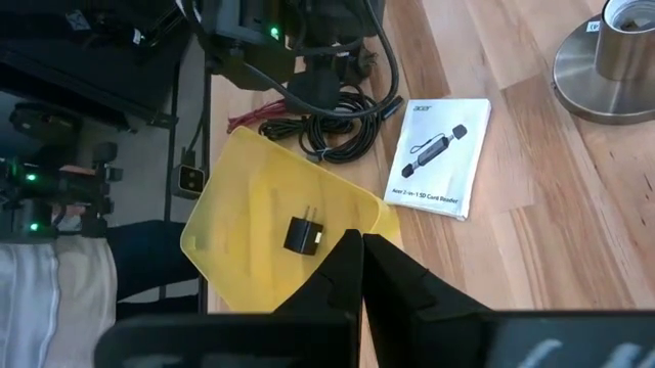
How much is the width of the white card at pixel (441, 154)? ~8.4 cm
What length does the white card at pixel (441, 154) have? ~11.9 cm
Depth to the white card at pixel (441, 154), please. ~33.4 cm
